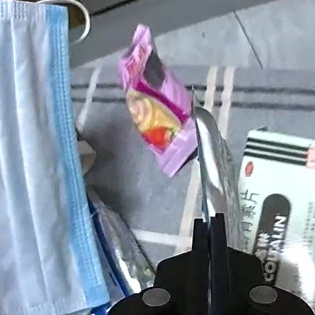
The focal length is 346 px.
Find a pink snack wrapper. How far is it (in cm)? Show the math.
Location: (154, 110)
Edges: (130, 116), (182, 84)
Span in the image = √((182 − 130)² + (116 − 84)²) = 61 px
True span ≈ 4.6 cm
Distance = focal length × true span ÷ span in the image = 346 × 4.6 ÷ 61 = 26.1 cm
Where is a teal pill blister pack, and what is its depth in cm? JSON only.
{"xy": [210, 143], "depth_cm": 14.4}
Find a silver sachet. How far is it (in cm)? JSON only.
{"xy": [126, 250], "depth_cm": 22.4}
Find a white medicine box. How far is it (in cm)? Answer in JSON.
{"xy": [288, 205], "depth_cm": 22.3}
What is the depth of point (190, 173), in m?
0.265
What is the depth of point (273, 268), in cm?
20.9
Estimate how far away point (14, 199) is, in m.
0.151
